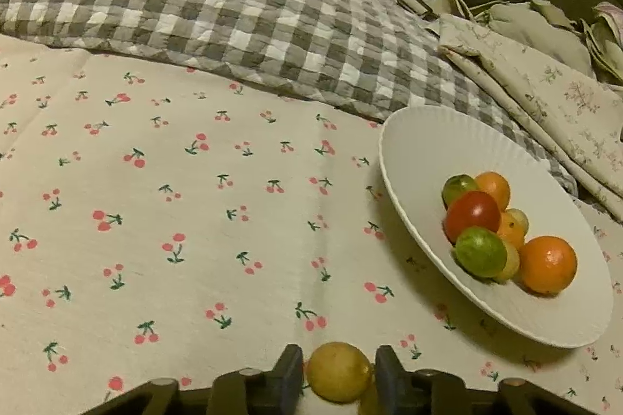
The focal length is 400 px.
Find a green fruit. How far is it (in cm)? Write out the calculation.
Location: (480, 252)
Edge pixels: (470, 273), (491, 232)
Apparent size = sqrt((491 - 470)^2 + (273 - 232)^2) = 46 px
Physical size ≈ 2.6 cm
Distance from the camera = focal length * physical size / apparent size = 400 * 2.6 / 46 = 22.6 cm
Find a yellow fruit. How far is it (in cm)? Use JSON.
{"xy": [492, 182], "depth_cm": 28.0}
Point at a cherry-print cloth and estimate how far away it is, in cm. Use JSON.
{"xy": [120, 221], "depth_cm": 17.9}
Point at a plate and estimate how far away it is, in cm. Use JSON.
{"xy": [426, 143], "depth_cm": 28.3}
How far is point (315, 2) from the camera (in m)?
0.299
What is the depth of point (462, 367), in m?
0.211
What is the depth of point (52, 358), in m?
0.130
